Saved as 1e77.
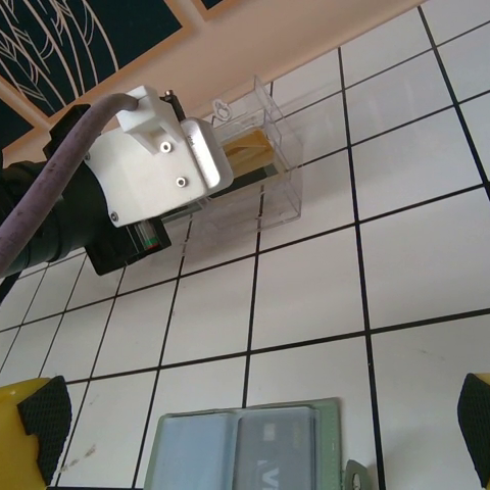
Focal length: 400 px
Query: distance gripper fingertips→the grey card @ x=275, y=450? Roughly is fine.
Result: 20 centimeters.
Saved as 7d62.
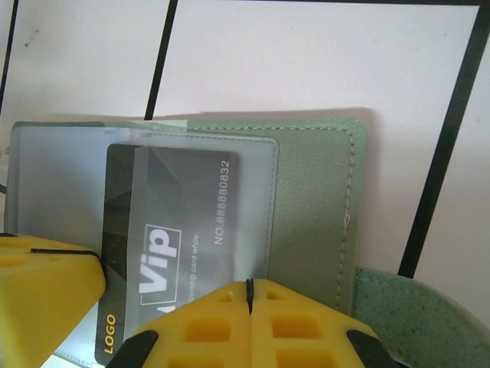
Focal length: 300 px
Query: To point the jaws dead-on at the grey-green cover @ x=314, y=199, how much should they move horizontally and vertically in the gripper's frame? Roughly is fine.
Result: 2 centimeters to the right, then 3 centimeters up.
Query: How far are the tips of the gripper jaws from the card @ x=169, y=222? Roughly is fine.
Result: 4 centimeters.
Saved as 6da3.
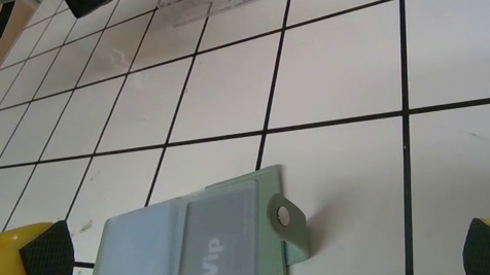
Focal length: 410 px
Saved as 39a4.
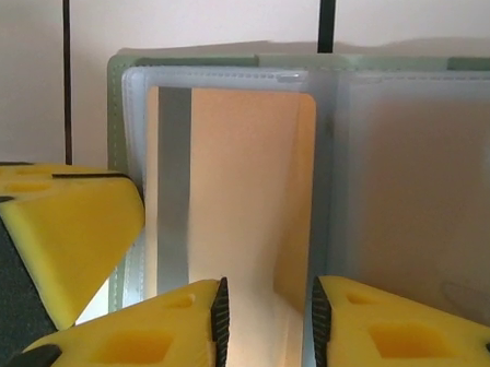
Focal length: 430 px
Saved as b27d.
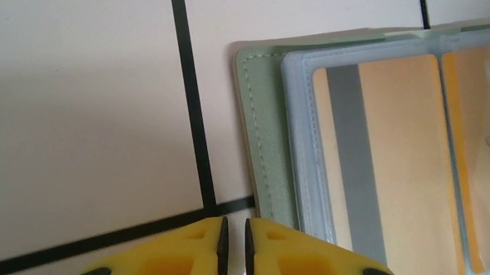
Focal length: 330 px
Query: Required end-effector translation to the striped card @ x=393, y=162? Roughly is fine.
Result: 6 centimeters to the right, then 1 centimeter up, then 3 centimeters forward.
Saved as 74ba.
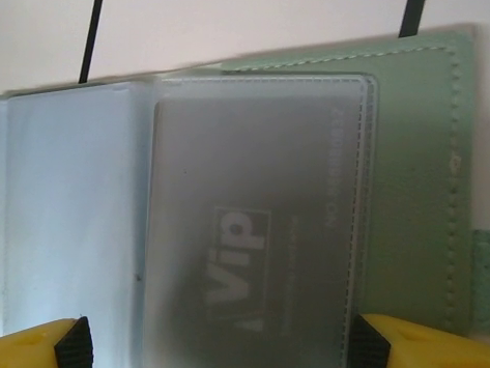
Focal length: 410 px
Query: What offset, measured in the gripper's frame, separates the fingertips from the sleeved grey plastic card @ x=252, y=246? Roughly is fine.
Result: 1 centimeter to the right, then 1 centimeter up, then 2 centimeters forward.
